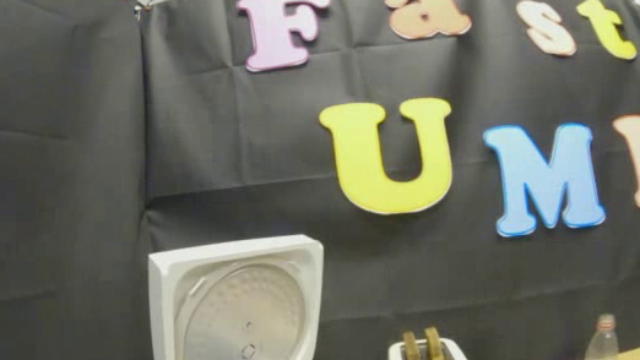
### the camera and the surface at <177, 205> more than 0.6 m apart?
yes

